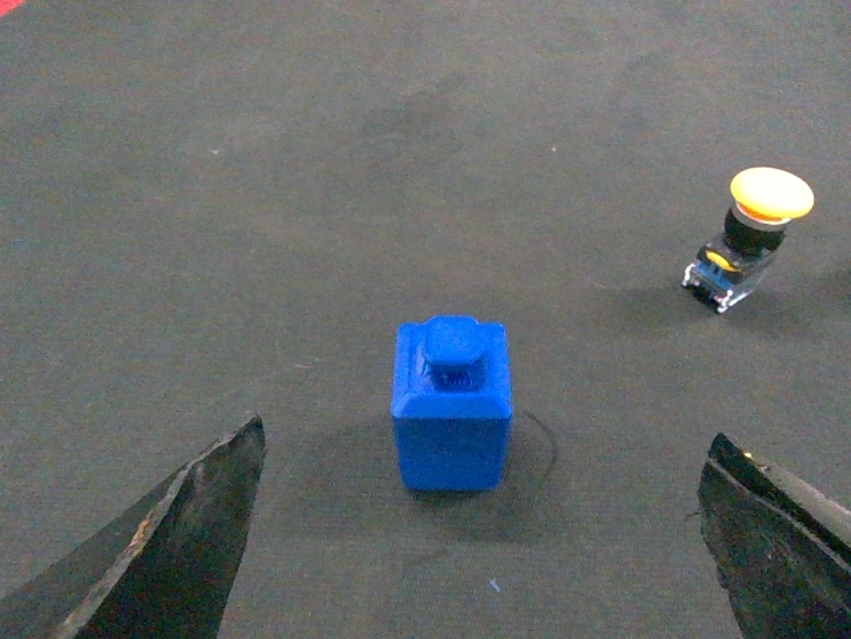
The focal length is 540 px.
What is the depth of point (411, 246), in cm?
36.7
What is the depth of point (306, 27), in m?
0.63
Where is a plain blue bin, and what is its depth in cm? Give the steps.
Pixel: (450, 405)
Opposite edges: (391, 403), (511, 403)
Span in the image = 511 - 391 = 120 px
True span ≈ 4.5 cm
Distance from the camera = focal length * true span / span in the image = 540 * 4.5 / 120 = 20.2 cm
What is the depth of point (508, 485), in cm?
25.4
